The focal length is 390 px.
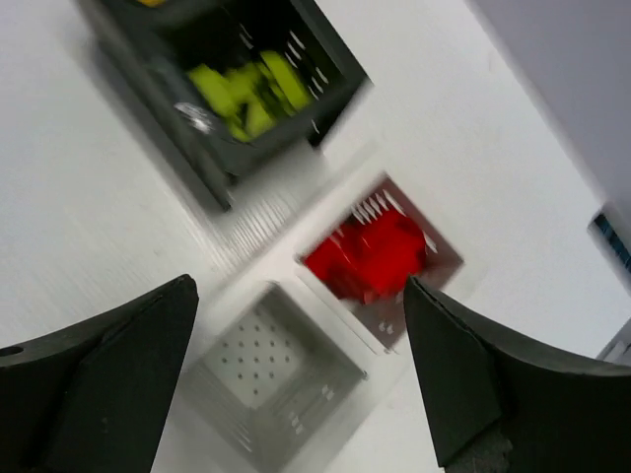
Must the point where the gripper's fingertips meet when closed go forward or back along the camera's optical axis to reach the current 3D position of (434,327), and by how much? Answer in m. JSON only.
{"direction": "back", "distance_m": 0.037}

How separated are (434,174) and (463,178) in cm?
3.3

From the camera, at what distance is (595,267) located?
1.368 feet

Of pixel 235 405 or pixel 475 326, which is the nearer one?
pixel 475 326

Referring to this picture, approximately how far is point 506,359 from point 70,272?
32.4 cm

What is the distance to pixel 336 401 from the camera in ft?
0.708

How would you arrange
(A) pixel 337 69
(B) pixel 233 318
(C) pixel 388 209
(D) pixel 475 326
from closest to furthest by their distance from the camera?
(D) pixel 475 326 < (B) pixel 233 318 < (A) pixel 337 69 < (C) pixel 388 209

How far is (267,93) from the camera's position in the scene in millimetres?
278

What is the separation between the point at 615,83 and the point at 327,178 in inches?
11.10

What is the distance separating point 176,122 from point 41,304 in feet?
0.614

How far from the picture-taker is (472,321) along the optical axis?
98 mm

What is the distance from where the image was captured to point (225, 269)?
12.95 inches

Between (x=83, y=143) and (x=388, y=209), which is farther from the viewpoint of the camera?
(x=83, y=143)

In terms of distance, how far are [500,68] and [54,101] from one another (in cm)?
43.0

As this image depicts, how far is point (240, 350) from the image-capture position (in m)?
0.303

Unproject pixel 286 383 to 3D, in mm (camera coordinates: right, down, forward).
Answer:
(-23, 111, 303)

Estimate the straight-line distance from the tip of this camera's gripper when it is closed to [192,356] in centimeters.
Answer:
8.3

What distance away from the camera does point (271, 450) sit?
225 mm

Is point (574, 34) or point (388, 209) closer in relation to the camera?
point (388, 209)

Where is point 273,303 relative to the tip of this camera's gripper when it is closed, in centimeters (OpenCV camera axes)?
(-2.7, 3.2, 15.9)

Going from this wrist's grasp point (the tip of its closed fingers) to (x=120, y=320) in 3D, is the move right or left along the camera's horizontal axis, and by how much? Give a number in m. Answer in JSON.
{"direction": "left", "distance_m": 0.043}

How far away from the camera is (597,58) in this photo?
354mm

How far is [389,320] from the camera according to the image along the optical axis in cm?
25.3

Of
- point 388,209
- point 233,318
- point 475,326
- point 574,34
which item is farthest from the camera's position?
point 574,34

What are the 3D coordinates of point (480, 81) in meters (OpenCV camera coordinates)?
(0.174, -0.170, 0.404)

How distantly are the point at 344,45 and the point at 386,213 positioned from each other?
106 mm

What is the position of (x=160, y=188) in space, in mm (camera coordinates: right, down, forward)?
(-131, -45, 323)
